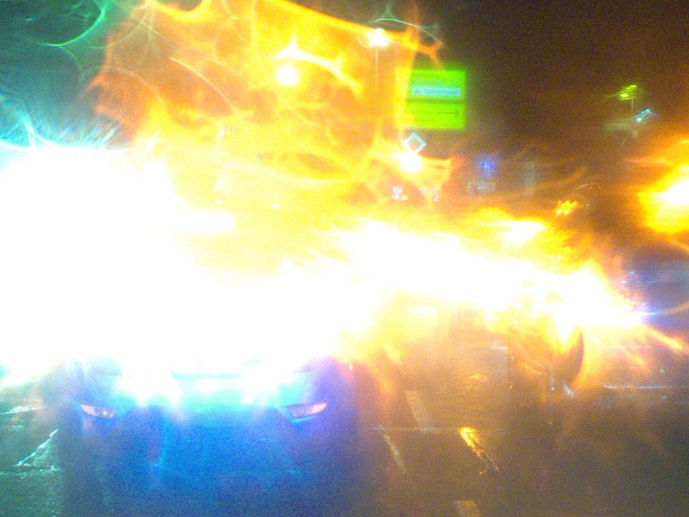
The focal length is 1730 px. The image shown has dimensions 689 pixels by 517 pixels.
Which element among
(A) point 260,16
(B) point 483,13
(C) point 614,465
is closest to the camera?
(C) point 614,465

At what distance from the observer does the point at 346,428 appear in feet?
31.6

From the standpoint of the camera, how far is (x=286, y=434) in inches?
378

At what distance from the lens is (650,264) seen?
1078 centimetres

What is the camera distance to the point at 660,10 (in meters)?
53.7

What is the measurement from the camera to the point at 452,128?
5557 cm

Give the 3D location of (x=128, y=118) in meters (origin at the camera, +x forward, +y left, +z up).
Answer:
(29.24, 3.66, 2.36)

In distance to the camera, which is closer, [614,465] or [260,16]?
[614,465]

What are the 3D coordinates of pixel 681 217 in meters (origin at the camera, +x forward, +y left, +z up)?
(10.82, -2.10, 0.26)

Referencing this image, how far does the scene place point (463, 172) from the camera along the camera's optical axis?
5565cm

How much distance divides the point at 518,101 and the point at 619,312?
148 ft

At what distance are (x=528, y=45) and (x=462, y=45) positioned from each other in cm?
209

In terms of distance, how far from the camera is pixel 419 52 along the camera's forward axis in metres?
55.4

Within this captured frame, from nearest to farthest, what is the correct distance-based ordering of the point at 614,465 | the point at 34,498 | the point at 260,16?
the point at 34,498, the point at 614,465, the point at 260,16

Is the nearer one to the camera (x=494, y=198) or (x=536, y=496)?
(x=536, y=496)

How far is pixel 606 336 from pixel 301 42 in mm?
45333

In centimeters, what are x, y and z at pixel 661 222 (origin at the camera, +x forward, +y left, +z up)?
(1075, -196, 22)

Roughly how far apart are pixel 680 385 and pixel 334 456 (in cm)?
244

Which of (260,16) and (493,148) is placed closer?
(260,16)

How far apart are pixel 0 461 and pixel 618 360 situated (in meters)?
3.88

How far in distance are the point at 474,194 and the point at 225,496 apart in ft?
152

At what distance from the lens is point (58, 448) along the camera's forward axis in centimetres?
960

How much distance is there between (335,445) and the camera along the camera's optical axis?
962 cm
